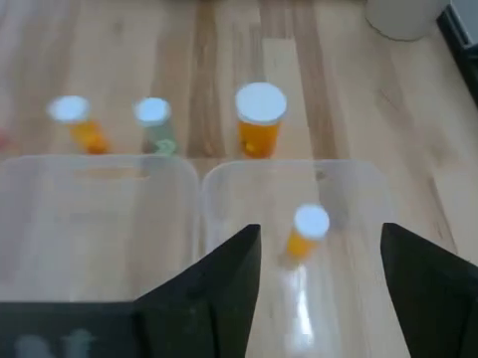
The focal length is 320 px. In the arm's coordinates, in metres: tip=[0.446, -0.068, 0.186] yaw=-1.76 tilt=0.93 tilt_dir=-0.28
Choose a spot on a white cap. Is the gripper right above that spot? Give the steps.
White cap: pixel (306, 231)
Spot straight below the gripper: (263, 322)
Gap right in the picture ≈ 0.024 m
Gap up in the picture ≈ 0.051 m
Picture right, in the arm's axes = (cos(yaw), sin(yaw)) = (cos(-1.76), sin(-1.76)) = (-0.188, -0.982)
Picture up, in the arm's axes = (-sin(yaw), cos(yaw)) = (0.982, -0.188)
Move = gap right × picture right + gap up × picture up = 0.024 × (-0.188, -0.982) + 0.051 × (0.982, -0.188) = (0.046, -0.033) m
Goal = tip + move = (0.446, -0.068) + (0.046, -0.033) = (0.492, -0.101) m
Distance to move = √(0.046² + (-0.033)²) = 0.057 m
Lined up (within 0.02 m)? 0.057 ≥ 0.02, so no
